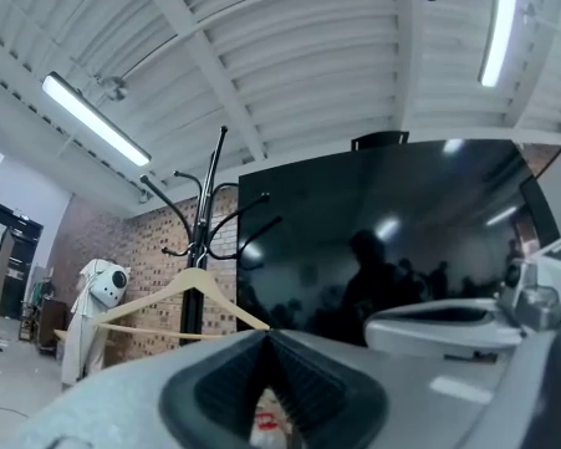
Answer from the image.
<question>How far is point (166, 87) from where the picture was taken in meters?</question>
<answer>1.22</answer>
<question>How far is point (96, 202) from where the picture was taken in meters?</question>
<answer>1.78</answer>
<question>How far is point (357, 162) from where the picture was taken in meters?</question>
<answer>0.58</answer>
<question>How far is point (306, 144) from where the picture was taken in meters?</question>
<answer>1.92</answer>
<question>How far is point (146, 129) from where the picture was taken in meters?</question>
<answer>1.52</answer>
